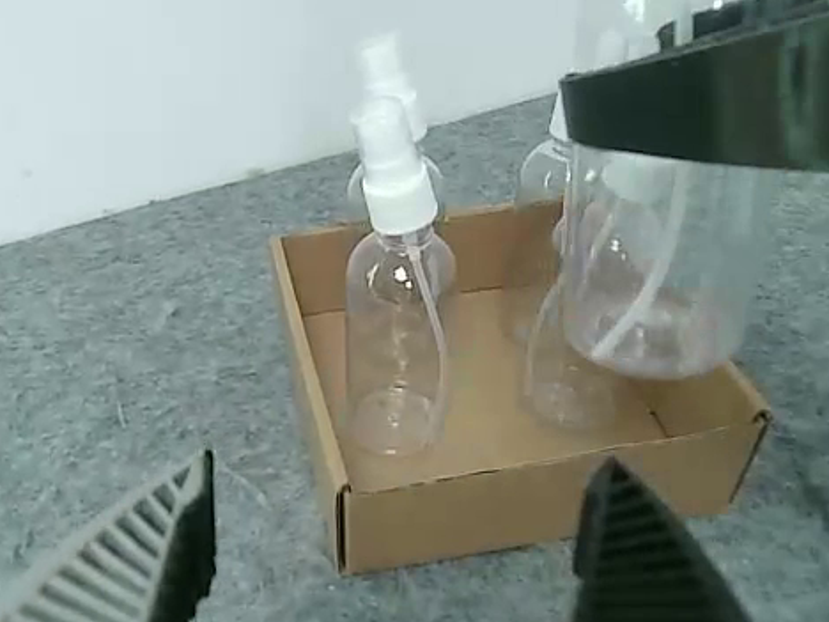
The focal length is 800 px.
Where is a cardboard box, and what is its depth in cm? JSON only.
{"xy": [502, 481], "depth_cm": 26.6}
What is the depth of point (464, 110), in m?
0.575
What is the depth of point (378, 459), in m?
0.337
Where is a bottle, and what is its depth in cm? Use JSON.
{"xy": [399, 268], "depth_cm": 28.0}
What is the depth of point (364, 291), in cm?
28.8
